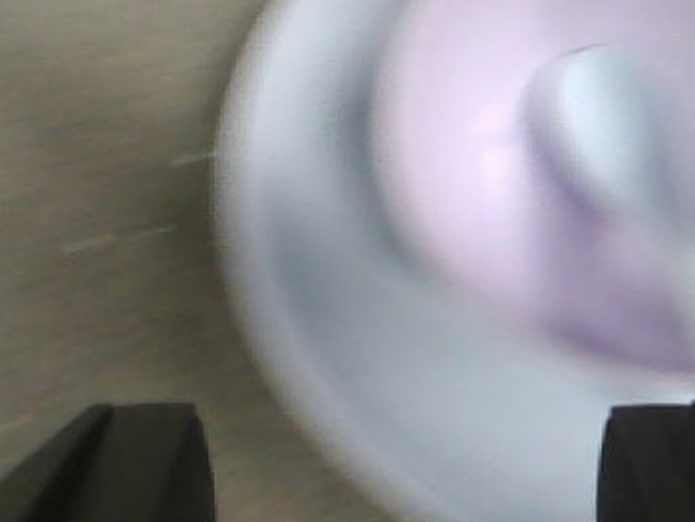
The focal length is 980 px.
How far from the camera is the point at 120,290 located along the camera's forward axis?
1.088ft

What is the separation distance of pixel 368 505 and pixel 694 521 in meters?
0.223

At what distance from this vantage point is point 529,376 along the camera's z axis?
0.296 m

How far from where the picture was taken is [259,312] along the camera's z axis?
292mm

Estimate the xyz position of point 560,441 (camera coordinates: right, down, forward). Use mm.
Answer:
(63, 53, 289)

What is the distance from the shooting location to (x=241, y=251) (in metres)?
0.300

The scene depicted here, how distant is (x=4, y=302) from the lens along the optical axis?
33.9cm

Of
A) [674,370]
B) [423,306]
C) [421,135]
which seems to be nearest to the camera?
[674,370]

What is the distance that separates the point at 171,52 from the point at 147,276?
8.1 centimetres

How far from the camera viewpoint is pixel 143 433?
0.102 metres

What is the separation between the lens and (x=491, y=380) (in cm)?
29.7

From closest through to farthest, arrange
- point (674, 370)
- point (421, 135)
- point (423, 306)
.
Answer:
1. point (674, 370)
2. point (421, 135)
3. point (423, 306)

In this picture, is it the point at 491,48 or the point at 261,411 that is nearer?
the point at 491,48

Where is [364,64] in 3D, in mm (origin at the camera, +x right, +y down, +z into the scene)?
(5, -64, 317)

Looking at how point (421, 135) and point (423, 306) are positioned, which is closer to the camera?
point (421, 135)

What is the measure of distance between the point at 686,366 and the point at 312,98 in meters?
0.141

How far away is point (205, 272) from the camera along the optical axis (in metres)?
0.327

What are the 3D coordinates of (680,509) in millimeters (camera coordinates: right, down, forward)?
(30, 22, 88)

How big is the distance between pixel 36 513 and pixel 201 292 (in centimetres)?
23.8

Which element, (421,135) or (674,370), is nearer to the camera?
(674,370)

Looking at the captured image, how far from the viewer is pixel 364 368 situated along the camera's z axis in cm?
29.2

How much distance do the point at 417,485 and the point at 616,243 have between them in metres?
0.093

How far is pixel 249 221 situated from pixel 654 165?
125 mm
